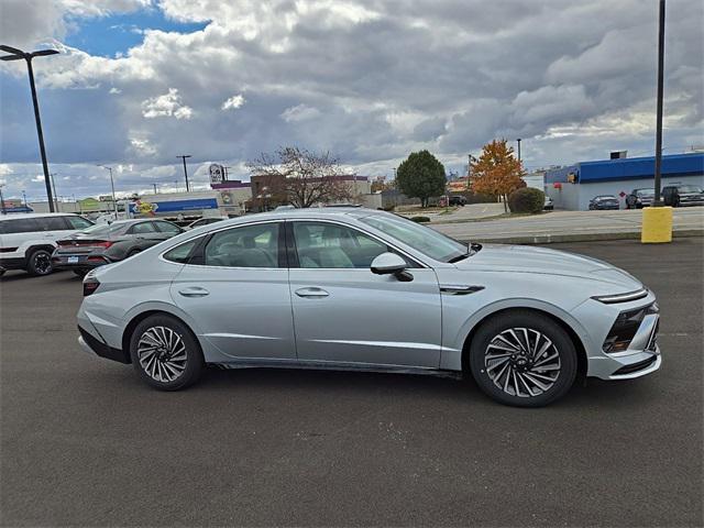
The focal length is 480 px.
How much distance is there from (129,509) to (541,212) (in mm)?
37271

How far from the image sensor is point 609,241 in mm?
13203

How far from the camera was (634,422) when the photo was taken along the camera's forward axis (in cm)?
329

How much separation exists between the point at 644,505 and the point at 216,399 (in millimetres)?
3113

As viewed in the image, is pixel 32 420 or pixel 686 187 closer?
pixel 32 420

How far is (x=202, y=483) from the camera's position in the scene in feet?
9.57

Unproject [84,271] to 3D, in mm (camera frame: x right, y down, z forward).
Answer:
(-6936, 185, 12461)

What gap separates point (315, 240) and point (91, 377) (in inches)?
109

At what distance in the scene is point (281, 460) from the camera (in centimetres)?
312

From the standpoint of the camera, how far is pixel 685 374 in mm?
3998

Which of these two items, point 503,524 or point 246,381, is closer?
point 503,524

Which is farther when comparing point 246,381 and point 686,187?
point 686,187

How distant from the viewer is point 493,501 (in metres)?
2.62

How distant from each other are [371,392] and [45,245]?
41.5ft

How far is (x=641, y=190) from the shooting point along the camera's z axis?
3397 centimetres

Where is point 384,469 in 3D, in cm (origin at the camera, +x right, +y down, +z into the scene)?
(20, 126, 295)

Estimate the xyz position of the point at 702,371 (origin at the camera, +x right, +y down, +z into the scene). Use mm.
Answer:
(2946, 902, 4047)

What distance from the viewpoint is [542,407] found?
11.6 ft

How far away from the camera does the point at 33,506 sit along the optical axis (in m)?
2.80

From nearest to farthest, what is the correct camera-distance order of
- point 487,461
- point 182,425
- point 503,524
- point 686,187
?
1. point 503,524
2. point 487,461
3. point 182,425
4. point 686,187

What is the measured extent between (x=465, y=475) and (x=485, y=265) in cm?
155

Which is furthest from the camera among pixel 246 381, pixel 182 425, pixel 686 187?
pixel 686 187

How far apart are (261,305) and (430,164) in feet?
214
